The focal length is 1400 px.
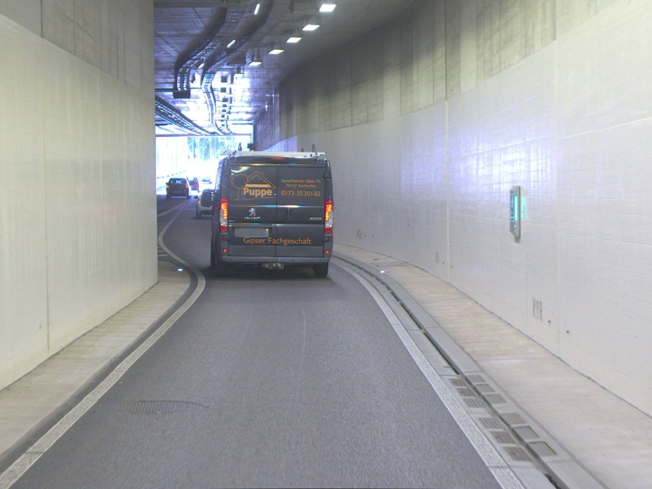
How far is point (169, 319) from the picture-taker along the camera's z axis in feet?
57.3

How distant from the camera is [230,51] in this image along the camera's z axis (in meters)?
37.6

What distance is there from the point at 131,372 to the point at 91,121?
3723 millimetres

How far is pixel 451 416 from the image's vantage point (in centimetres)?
1040

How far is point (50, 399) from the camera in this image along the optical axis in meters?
10.8

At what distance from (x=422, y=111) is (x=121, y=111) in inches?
444

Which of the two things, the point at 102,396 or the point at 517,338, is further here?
the point at 517,338

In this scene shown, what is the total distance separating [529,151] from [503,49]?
2.53m

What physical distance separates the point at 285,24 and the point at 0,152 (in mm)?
18976

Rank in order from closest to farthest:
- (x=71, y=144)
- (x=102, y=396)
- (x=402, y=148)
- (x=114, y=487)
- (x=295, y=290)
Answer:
1. (x=114, y=487)
2. (x=102, y=396)
3. (x=71, y=144)
4. (x=295, y=290)
5. (x=402, y=148)

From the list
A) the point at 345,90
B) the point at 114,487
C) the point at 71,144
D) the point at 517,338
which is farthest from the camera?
the point at 345,90

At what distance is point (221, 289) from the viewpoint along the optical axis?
22450 mm

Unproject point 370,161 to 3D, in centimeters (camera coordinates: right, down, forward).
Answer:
(110, -201, 3430)

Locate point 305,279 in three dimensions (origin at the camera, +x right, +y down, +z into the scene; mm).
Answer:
(-356, 613, 24720)

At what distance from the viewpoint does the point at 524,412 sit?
411 inches

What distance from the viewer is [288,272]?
23.7 m

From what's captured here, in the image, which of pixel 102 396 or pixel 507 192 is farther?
pixel 507 192

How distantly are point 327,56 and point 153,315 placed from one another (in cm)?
2270

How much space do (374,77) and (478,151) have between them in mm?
13441

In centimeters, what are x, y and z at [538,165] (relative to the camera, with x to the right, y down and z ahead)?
(229, -85, 1506)

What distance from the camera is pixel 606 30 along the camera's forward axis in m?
11.5

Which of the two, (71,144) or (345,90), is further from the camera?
(345,90)

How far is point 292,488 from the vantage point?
7776mm
